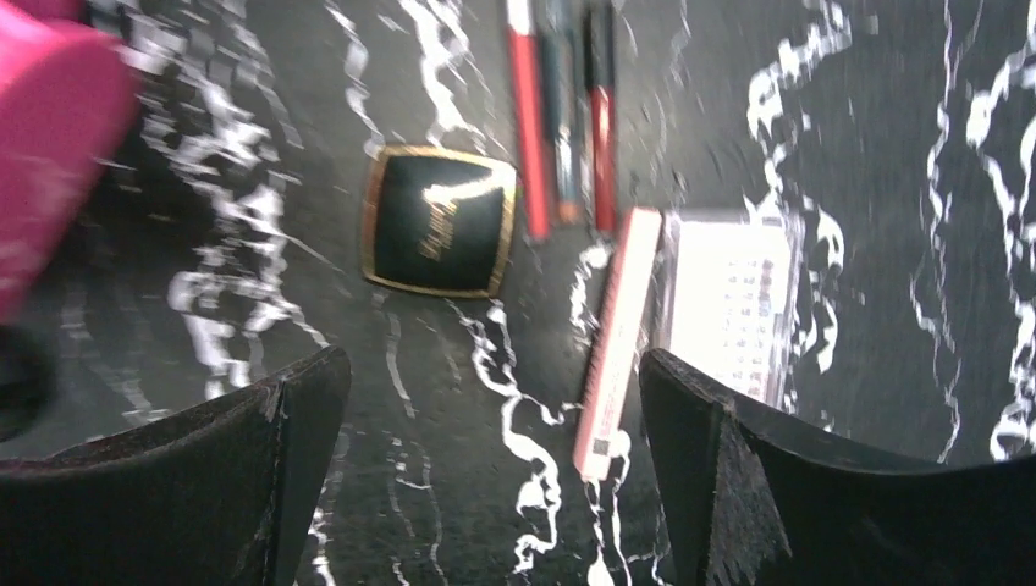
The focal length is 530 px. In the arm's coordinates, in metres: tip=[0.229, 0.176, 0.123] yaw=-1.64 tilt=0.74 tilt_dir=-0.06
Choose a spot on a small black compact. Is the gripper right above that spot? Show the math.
Small black compact: at (440, 189)
Where the gripper would land: (501, 303)
Offset right in the image ~ -0.027 m
Offset up in the image ~ 0.053 m
Image right, in the arm's axes = (cos(yaw), sin(yaw)) = (cos(-1.64), sin(-1.64)) = (-0.069, -0.998)
Image up, in the arm's axes = (-sin(yaw), cos(yaw)) = (0.998, -0.069)
Move = offset right * image right + offset up * image up = -0.027 * (-0.069, -0.998) + 0.053 * (0.998, -0.069) = (0.055, 0.023) m
New position = tip + move = (0.229, 0.176) + (0.055, 0.023) = (0.284, 0.199) m
Distance to move = sqrt(0.055**2 + 0.023**2) = 0.060 m
Lined up (within 0.02 m)? 0.060 >= 0.02, so no
